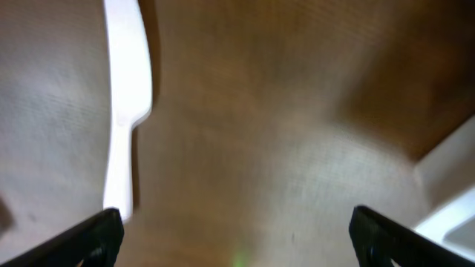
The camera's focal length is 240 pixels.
* **forward end effector travel left to the white plastic utensil at pixel (129, 58):** 5.6 centimetres.
* **jaw alignment to the white plastic utensil at pixel (129, 58):** 5.5 centimetres left / 5.3 centimetres up.
